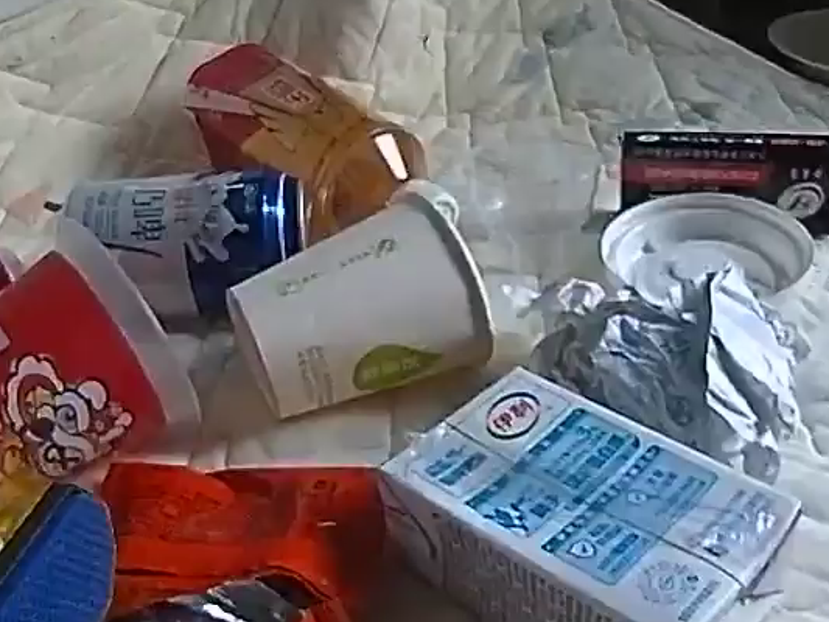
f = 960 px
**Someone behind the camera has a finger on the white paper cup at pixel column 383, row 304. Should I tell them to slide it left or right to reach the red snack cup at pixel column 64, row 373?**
left

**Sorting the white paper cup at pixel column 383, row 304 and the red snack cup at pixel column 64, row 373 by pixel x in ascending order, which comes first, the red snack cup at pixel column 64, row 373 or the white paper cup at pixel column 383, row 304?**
the red snack cup

